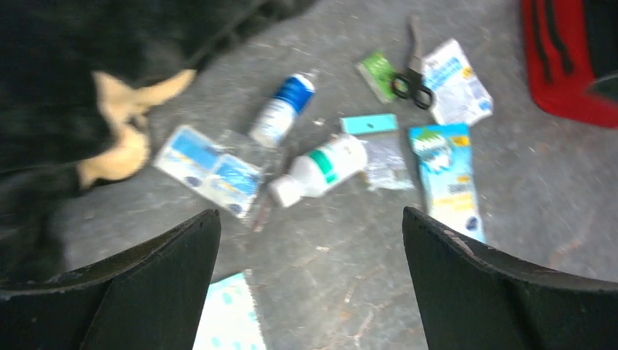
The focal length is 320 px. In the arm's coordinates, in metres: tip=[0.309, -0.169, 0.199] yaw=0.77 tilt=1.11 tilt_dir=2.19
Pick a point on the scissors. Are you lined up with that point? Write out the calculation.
Scissors: at (408, 87)
Spot straight below the gripper: (259, 230)
Error right in the image ≈ 0.174 m
Error up in the image ≈ 0.171 m
Image right, in the arm's axes = (cos(yaw), sin(yaw)) = (cos(0.77), sin(0.77)) = (0.718, 0.696)
Image up, in the arm's axes = (-sin(yaw), cos(yaw)) = (-0.696, 0.718)
Move = error right · image right + error up · image up = 0.174 · (0.718, 0.696) + 0.171 · (-0.696, 0.718) = (0.006, 0.244) m
Target = tip + move = (0.309, -0.169) + (0.006, 0.244) = (0.315, 0.075) m
Distance to move = √(0.006² + 0.244²) = 0.244 m
Lined up (within 0.02 m)? 0.244 ≥ 0.02, so no
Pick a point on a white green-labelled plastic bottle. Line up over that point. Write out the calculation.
White green-labelled plastic bottle: at (323, 168)
Spot straight below the gripper: (259, 230)
Error right in the image ≈ 0.055 m
Error up in the image ≈ 0.058 m
Image right, in the arm's axes = (cos(yaw), sin(yaw)) = (cos(0.77), sin(0.77)) = (0.718, 0.696)
Image up, in the arm's axes = (-sin(yaw), cos(yaw)) = (-0.696, 0.718)
Move = error right · image right + error up · image up = 0.055 · (0.718, 0.696) + 0.058 · (-0.696, 0.718) = (-0.001, 0.080) m
Target = tip + move = (0.309, -0.169) + (-0.001, 0.080) = (0.308, -0.089) m
Distance to move = √((-0.001)² + 0.080²) = 0.080 m
Lined up before moving (within 0.02 m)? 0.080 ≥ 0.02, so no
